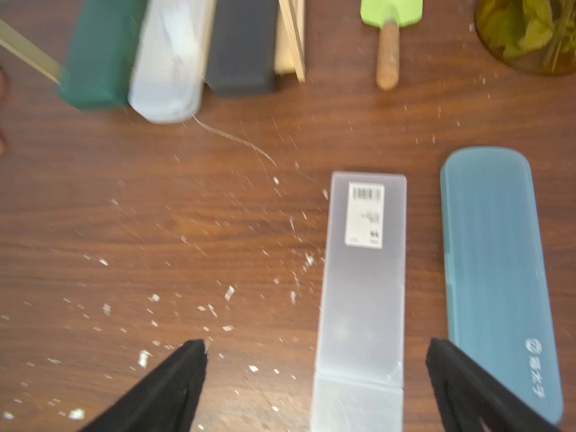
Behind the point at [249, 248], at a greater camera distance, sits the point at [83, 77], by 62 mm.
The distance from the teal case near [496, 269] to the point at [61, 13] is 737 mm.
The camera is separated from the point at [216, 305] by 259 mm.
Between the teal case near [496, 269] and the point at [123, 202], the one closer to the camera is the teal case near [496, 269].
